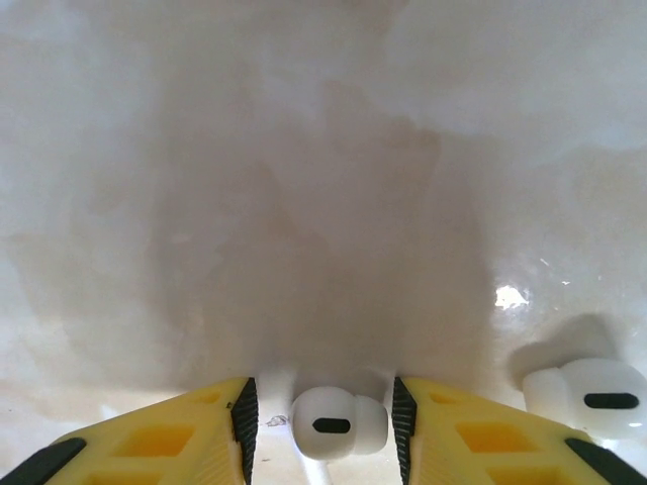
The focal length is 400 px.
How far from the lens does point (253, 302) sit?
0.283ft

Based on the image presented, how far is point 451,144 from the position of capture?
7.1 cm

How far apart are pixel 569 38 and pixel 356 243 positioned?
1.94 inches

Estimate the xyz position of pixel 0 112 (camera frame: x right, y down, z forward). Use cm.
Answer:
(-6.2, -2.6, 7.5)

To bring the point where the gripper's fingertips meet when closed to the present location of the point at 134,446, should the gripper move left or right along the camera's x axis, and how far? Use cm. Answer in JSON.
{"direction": "left", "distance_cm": 3.2}

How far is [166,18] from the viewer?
6.7cm

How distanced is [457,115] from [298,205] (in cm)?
3.3

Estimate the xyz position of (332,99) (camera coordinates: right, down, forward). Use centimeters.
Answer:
(0.1, -2.6, 7.0)

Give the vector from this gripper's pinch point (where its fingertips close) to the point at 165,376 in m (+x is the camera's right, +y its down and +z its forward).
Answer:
(-0.039, -0.004, 0.003)

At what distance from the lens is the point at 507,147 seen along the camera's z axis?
7.0cm

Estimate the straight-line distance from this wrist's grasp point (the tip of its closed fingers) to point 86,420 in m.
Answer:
0.065

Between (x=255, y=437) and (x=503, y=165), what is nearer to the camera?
(x=503, y=165)

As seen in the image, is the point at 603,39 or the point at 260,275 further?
the point at 260,275

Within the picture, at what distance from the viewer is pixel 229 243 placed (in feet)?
0.267

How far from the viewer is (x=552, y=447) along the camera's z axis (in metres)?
0.060

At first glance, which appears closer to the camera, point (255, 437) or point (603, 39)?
point (603, 39)

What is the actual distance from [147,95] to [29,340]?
68 millimetres

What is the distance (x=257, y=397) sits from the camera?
0.093 m

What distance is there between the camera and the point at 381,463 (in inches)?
3.96

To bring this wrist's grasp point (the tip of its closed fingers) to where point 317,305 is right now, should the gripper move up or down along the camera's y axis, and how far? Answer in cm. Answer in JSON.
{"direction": "up", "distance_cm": 2.3}

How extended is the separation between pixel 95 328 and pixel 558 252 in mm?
102

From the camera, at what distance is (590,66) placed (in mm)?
64

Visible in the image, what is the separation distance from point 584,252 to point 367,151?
1.83 inches

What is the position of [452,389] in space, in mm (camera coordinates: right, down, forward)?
(26, 29, 81)

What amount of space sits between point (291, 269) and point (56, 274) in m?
0.053
